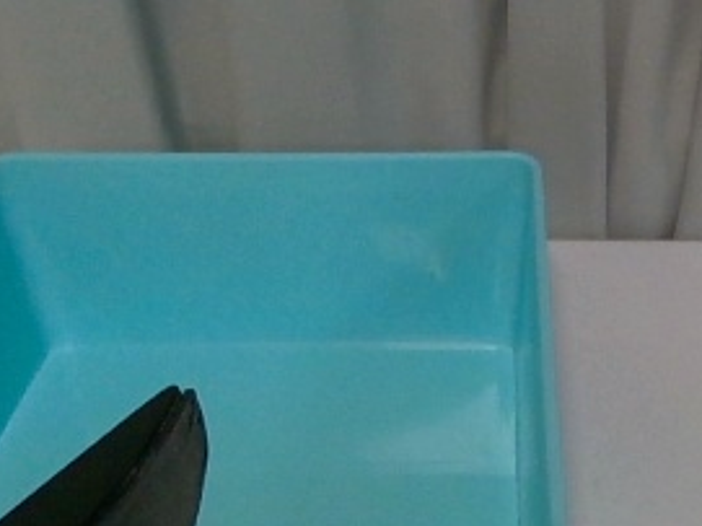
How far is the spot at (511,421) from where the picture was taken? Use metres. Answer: 0.445m.
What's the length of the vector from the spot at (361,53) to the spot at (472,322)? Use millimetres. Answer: 138mm.
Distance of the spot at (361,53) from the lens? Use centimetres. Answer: 49.2cm.
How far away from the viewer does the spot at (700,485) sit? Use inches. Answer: 16.2in.
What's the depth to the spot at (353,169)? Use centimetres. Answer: 44.5cm.
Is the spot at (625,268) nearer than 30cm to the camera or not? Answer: No.
